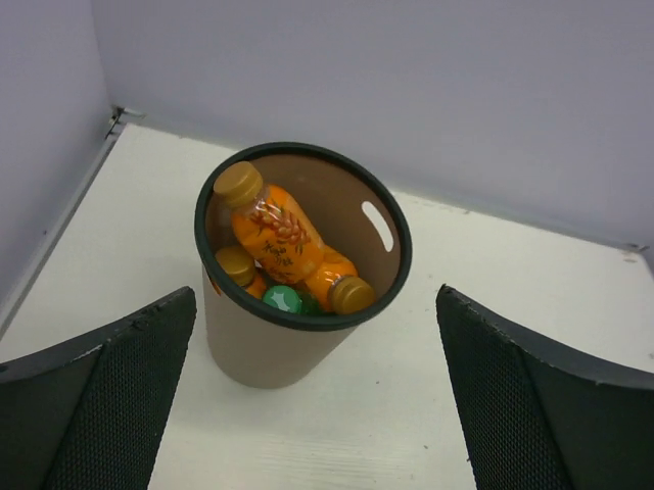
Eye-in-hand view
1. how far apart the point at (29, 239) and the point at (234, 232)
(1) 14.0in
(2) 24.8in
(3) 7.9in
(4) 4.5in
1
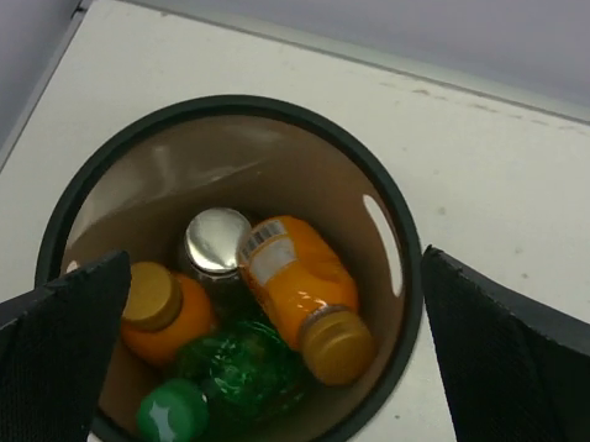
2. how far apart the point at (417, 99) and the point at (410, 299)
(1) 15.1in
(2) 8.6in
1
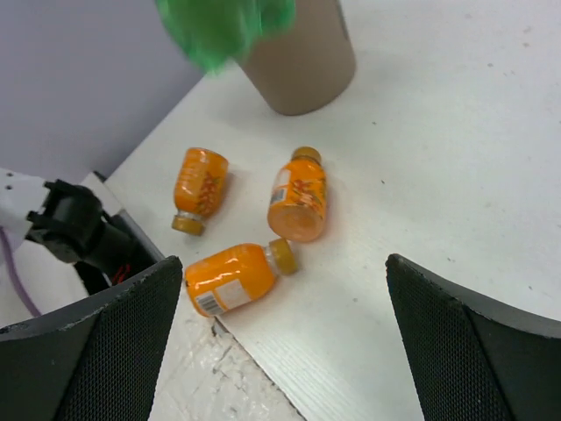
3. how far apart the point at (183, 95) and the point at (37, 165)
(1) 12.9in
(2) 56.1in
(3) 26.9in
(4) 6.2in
1
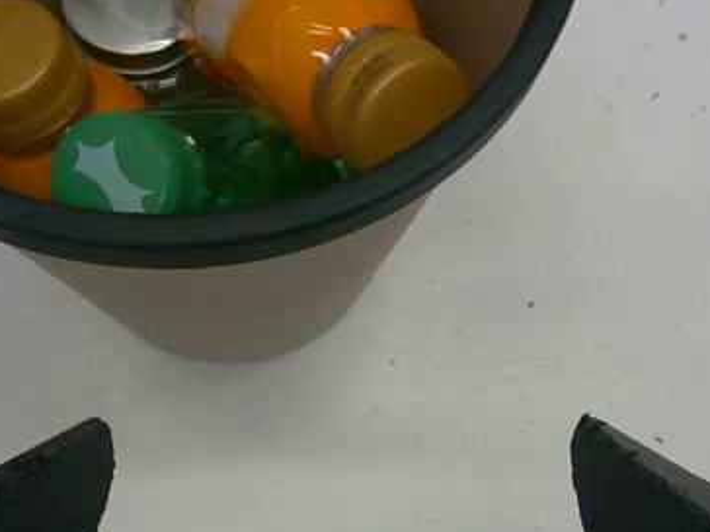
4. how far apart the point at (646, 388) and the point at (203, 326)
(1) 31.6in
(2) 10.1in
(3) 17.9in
2
